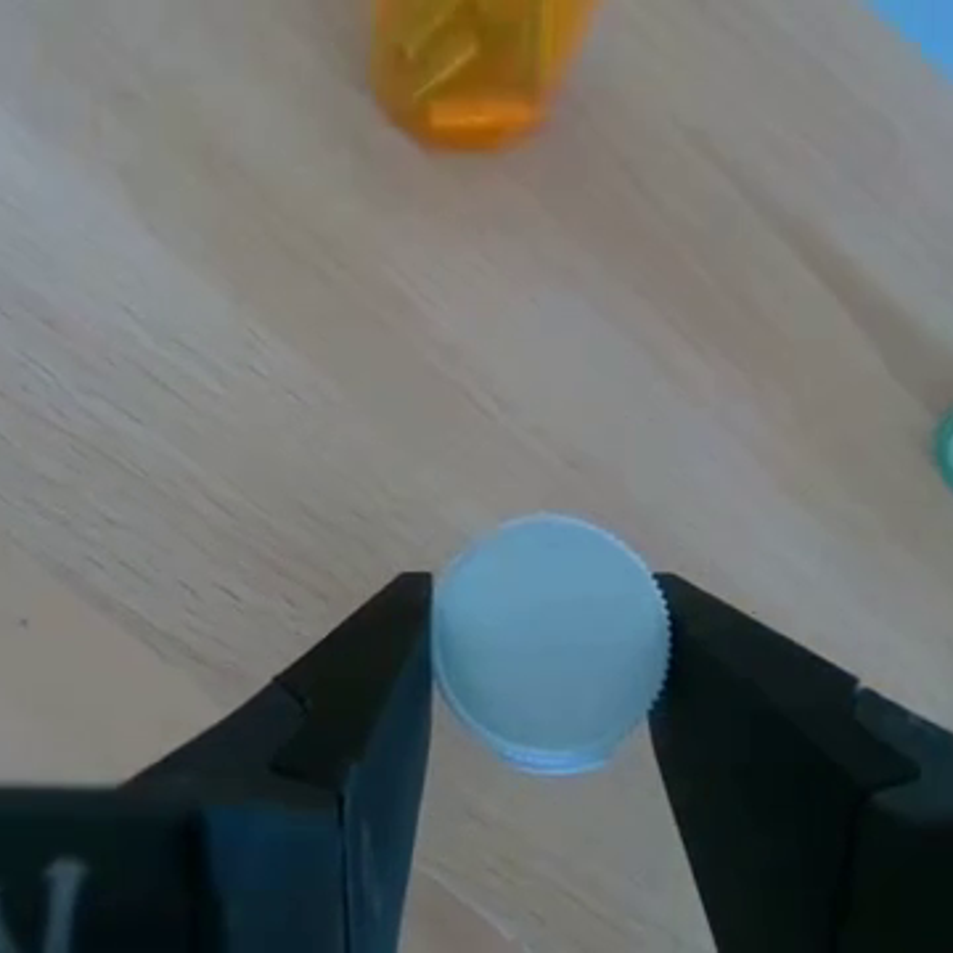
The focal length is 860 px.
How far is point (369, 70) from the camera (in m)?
0.17
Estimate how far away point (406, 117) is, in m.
0.16
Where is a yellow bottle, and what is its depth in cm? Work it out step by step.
Position in the image: (469, 54)
Opposite edges: (371, 74), (562, 74)
Size in the image = 562 - 371 = 191 px
Real size ~ 3.6 cm
Distance = focal length * real size / size in the image = 860 * 3.6 / 191 = 16.2 cm
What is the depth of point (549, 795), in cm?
16.1
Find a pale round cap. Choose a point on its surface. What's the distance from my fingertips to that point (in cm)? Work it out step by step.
Where the fingertips would meet: pixel (531, 620), depth ~ 10.9 cm
Pale round cap: pixel (551, 639), depth ~ 9.4 cm
Ahead = object depth - fingertip depth = 9.4 - 10.9 = -1.5 cm
Right of the fingertips ~ 0.1 cm
Down from the fingertips ~ 0.0 cm
Distance = sqrt(ahead**2 + right**2 + down**2) = sqrt((-1.5)**2 + 0.1**2 + 0.0**2) = 1.5 cm
